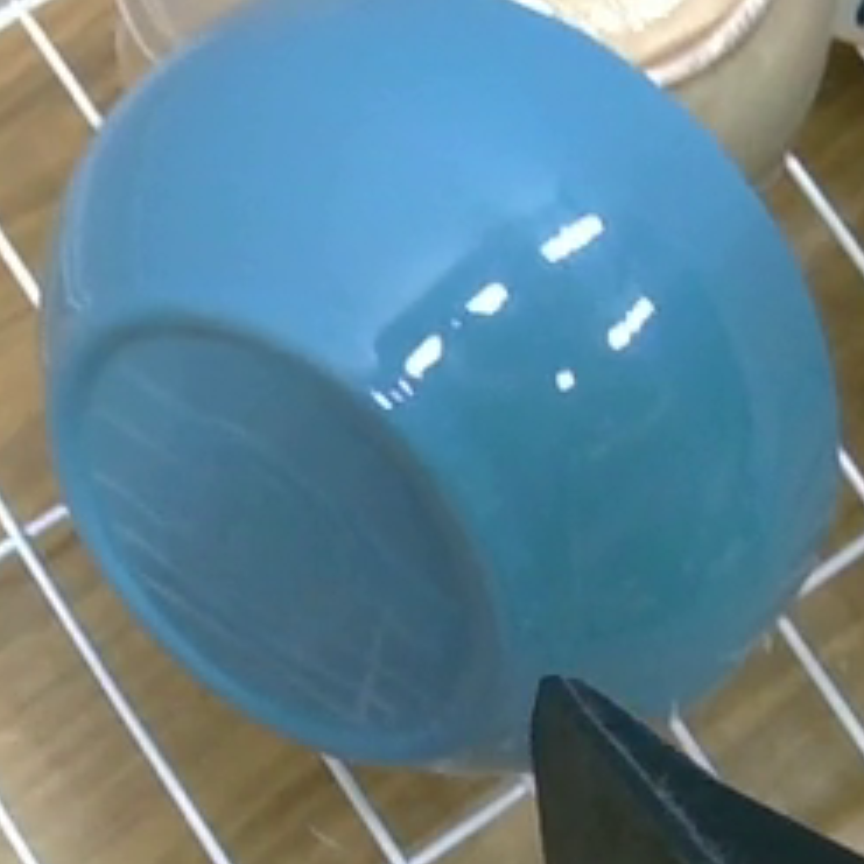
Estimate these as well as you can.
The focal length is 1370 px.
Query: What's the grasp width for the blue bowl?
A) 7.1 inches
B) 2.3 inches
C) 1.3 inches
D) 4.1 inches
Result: D)
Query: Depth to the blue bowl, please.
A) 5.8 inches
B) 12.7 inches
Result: A)
